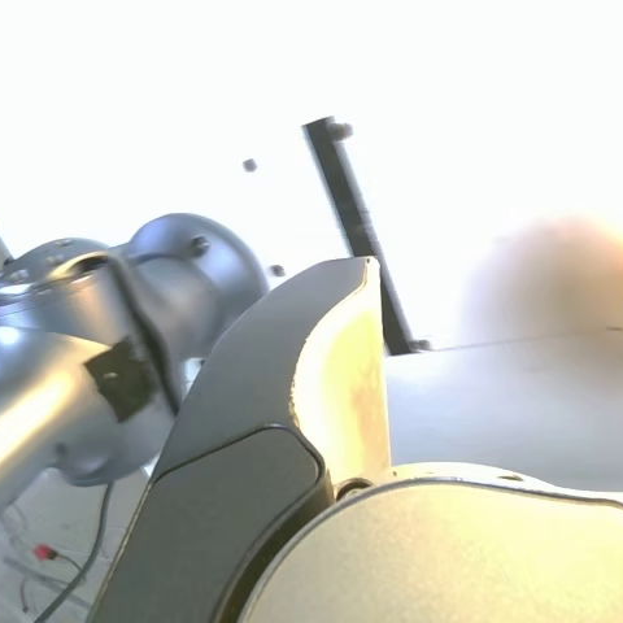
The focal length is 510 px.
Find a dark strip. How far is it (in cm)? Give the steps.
Location: (330, 156)
Edges: (317, 121), (403, 354)
Span in pixels = sqrt((403 - 317)**2 + (354 - 121)**2) = 248 px
True span ~ 14.9 cm
Distance = focal length * true span / span in pixels = 510 * 14.9 / 248 = 30.6 cm
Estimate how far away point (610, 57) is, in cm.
22.2
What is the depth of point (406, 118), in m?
0.260
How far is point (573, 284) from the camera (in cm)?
27.5
